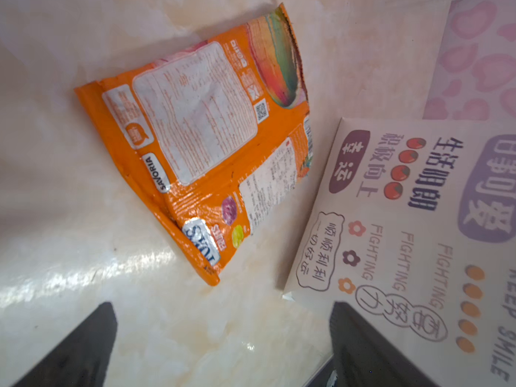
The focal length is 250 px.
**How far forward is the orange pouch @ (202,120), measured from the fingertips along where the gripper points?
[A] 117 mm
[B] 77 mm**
[B]

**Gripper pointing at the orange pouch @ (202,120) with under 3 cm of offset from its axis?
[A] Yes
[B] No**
[B]

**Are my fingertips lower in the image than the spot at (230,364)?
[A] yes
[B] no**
[B]

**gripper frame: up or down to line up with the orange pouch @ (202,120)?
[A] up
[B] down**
[A]

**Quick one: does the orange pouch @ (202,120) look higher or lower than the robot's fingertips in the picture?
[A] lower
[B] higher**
[B]

